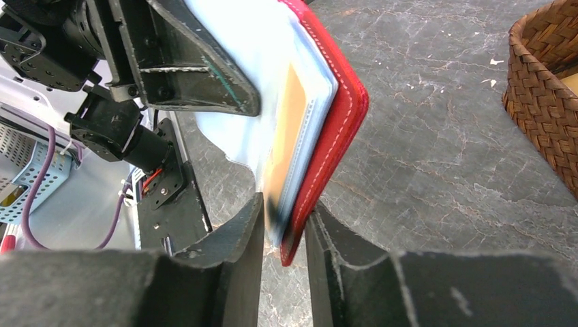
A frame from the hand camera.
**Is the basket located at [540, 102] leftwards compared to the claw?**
No.

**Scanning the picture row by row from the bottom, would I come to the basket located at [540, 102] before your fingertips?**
No.

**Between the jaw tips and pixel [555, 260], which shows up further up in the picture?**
The jaw tips.

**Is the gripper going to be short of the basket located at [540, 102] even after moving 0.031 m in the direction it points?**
Yes.

